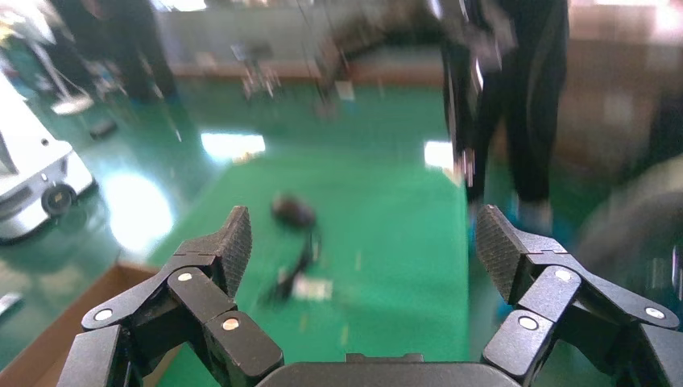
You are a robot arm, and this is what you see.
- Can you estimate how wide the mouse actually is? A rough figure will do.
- 2 in
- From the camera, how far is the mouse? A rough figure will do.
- 28 in
